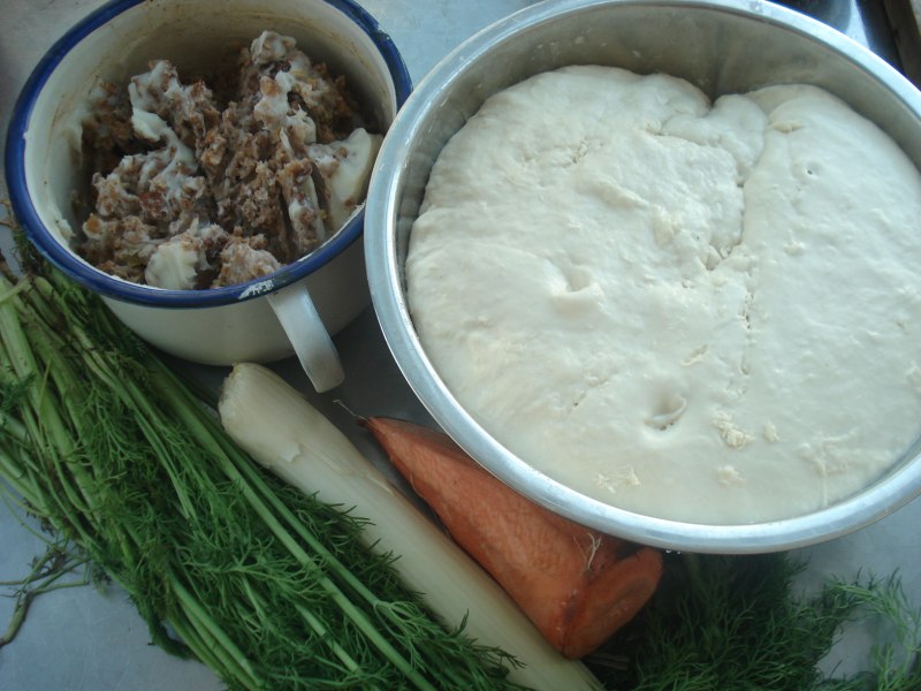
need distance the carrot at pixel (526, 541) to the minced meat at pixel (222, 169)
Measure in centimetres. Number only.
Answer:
17.5
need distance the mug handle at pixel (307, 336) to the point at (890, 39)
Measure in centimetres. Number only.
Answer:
30.1
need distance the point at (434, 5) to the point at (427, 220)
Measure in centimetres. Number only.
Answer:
18.0
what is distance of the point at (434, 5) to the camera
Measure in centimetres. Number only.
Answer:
60.4
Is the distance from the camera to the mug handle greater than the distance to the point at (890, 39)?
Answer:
no
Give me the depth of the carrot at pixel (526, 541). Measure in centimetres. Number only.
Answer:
47.7
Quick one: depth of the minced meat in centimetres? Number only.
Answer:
49.4
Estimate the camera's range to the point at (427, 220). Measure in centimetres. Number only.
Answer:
46.1
